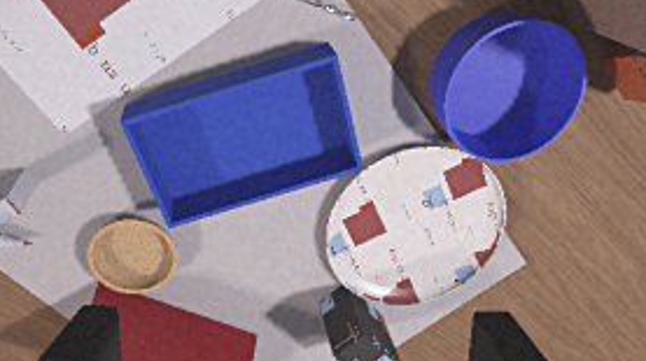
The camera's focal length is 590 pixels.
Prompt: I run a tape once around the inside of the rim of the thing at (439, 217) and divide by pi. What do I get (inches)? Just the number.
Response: 6.4

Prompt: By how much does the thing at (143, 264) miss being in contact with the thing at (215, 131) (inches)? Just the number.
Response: 0.6

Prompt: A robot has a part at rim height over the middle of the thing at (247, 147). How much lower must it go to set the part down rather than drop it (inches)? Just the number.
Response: 1.3

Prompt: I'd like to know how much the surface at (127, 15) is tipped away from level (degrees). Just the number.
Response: 0

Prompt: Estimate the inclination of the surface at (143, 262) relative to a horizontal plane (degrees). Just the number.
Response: 1

